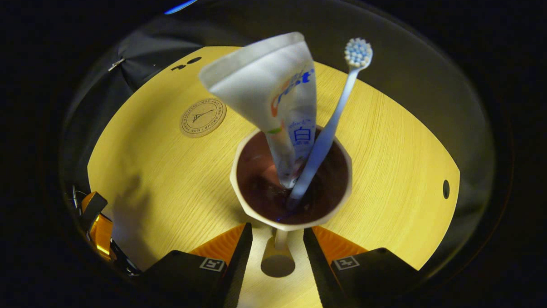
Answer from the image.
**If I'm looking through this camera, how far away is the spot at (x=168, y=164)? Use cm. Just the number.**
19.0

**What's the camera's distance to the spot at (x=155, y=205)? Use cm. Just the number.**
16.2

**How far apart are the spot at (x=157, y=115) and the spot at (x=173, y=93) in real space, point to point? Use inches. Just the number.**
3.0

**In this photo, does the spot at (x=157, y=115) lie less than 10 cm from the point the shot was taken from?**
No

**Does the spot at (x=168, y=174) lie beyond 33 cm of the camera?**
No

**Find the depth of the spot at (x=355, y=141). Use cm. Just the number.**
19.1

